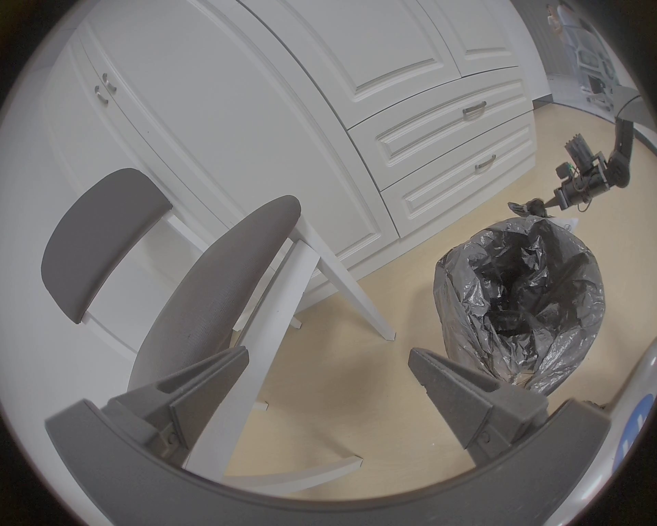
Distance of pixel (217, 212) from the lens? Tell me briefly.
Roughly 42.7 centimetres.
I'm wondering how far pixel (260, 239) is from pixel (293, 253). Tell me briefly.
About 6.1 centimetres.
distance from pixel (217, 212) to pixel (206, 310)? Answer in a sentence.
It's about 41.6 centimetres.
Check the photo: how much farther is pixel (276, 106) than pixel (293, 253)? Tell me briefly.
8.5 centimetres, approximately.
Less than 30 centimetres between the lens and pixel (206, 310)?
yes
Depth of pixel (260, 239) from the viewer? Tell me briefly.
Around 16.1 centimetres.
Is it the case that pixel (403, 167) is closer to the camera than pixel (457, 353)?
no
